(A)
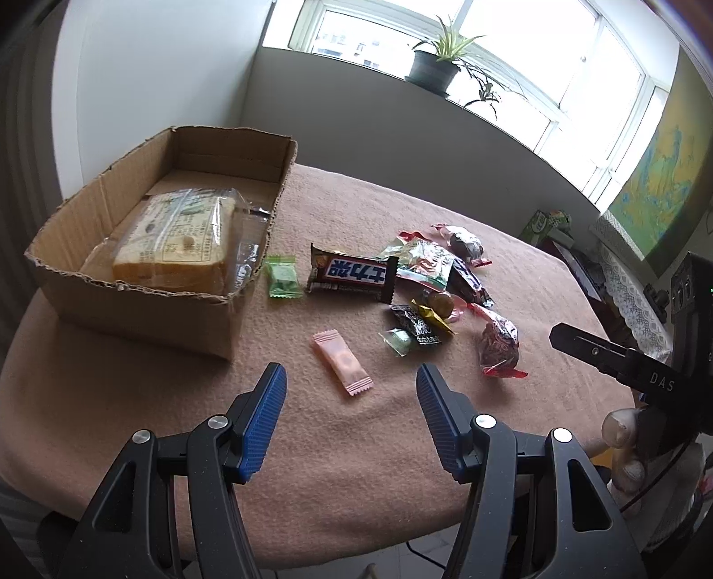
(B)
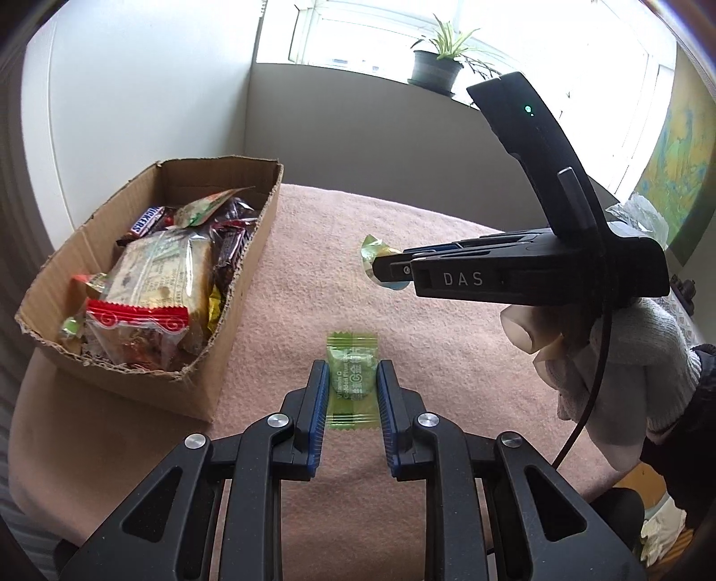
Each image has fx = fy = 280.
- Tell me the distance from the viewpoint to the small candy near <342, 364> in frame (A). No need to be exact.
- approximately 17 centimeters
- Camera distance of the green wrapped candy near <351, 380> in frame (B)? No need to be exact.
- approximately 11 centimeters
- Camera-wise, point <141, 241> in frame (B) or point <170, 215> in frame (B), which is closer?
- point <141, 241> in frame (B)
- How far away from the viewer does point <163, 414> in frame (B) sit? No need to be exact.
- approximately 13 centimeters
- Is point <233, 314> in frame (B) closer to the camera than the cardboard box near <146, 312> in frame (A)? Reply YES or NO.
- NO
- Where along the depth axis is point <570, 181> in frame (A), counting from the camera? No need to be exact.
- approximately 81 centimeters
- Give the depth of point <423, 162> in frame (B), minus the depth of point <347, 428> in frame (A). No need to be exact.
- 57 centimeters
